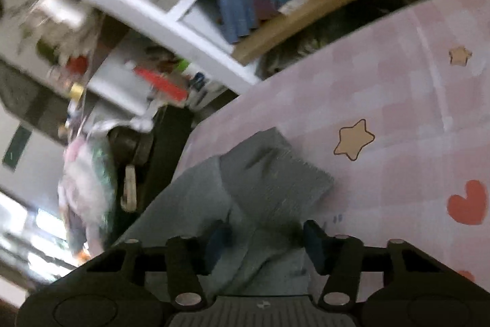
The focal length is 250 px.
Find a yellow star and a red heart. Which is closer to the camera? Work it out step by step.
Yellow star: at (353, 139), depth ≈ 18.3 cm
Red heart: at (468, 203), depth ≈ 9.9 cm
Comparison: 9.9 < 18.3
Closer to the camera: red heart
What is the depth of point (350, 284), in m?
0.06
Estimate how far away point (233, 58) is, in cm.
38.3
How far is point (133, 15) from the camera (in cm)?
27.3
